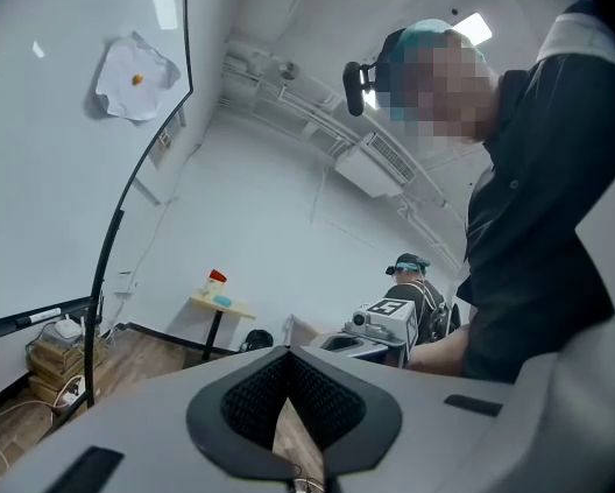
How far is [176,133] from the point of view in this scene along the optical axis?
1.235 metres

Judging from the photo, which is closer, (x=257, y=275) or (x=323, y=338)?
(x=323, y=338)

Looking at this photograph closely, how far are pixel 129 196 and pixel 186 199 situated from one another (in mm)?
722

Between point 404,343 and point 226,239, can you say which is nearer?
point 404,343

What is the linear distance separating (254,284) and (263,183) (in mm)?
1256

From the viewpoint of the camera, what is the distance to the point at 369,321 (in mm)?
235

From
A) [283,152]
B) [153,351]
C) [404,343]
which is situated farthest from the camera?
[283,152]

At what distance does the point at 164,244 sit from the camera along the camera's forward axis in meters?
1.511

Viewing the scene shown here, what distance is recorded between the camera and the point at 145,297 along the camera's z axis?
4.426 ft

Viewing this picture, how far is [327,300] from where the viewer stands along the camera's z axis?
7.823ft

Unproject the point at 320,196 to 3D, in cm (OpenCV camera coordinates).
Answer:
(19.6, -71.3, 248.5)

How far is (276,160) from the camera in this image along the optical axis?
2.223m

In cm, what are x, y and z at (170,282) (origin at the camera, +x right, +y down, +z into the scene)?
(-143.2, 36.6, 150.6)

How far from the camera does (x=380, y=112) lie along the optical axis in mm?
1875

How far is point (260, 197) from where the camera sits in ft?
6.809

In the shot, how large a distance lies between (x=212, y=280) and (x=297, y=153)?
202.0 cm

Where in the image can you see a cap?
(408, 259)

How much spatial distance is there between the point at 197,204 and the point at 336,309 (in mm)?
2255
